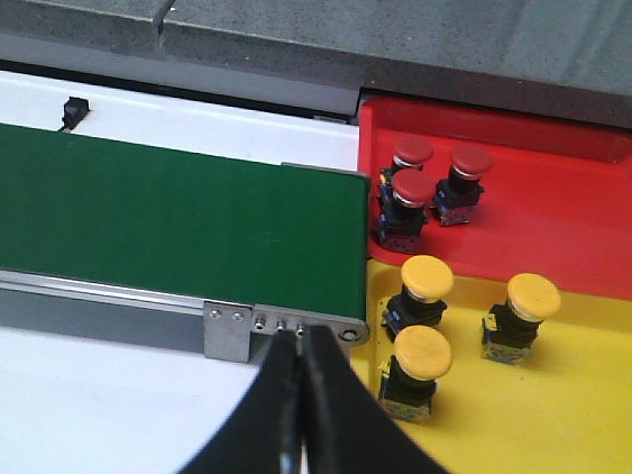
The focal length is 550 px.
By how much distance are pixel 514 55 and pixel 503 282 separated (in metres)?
0.281

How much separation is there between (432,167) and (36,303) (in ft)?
1.331

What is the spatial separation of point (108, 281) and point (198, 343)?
9.1 cm

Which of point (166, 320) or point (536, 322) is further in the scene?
point (166, 320)

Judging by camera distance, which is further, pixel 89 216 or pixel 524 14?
pixel 524 14

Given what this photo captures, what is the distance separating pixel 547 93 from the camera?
0.583 meters

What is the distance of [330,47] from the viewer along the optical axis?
571 mm

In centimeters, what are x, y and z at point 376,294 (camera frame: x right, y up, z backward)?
(5.1, -4.8, -46.5)

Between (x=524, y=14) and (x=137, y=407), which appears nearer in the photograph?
(x=137, y=407)

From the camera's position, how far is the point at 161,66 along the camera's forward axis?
616 mm

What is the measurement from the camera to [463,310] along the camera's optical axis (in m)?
0.475

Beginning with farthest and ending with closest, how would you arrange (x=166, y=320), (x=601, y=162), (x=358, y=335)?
(x=601, y=162), (x=166, y=320), (x=358, y=335)

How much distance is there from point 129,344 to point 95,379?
3.4 centimetres

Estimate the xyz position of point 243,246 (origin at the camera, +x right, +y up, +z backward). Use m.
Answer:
(-0.054, -0.007, -0.406)

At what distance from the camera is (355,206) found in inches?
17.75

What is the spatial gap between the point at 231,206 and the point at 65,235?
12.2 centimetres

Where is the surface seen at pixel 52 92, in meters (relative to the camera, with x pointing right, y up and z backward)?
(-0.299, 0.164, -0.619)

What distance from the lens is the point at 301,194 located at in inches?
17.79

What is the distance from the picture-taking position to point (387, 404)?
1.288ft

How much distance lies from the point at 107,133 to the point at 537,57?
1.544ft

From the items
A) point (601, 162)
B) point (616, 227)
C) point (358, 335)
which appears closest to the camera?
point (358, 335)

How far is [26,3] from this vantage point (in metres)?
0.564

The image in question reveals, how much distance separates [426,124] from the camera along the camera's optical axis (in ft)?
2.078
